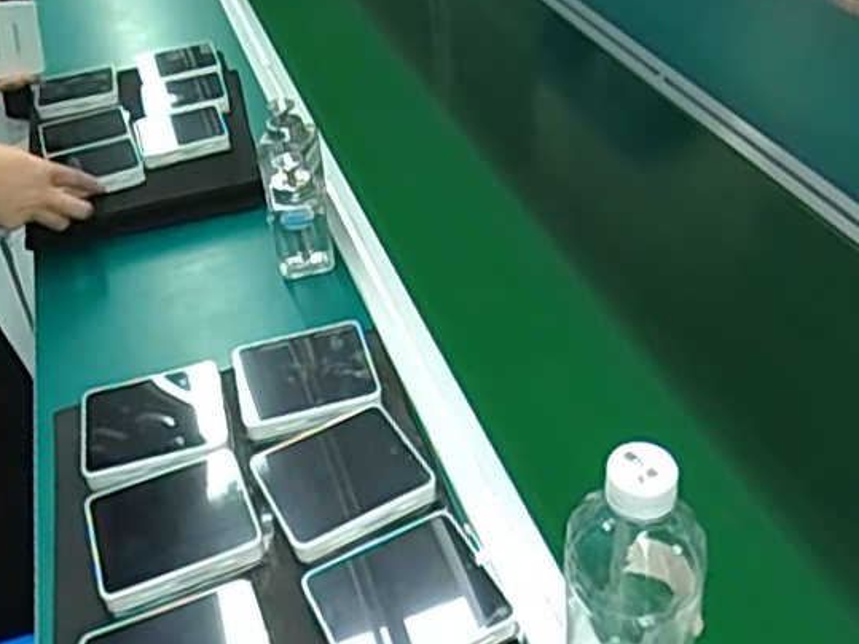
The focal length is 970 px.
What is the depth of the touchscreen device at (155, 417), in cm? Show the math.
Edge pixels: (80, 443), (225, 406)
Actual size ≈ 10.5 cm
Apparent size = √((225 - 80)² + (443 - 406)²) = 150 px
Depth = focal length × actual size / apparent size = 970 × 10.5 / 150 = 67.9 cm
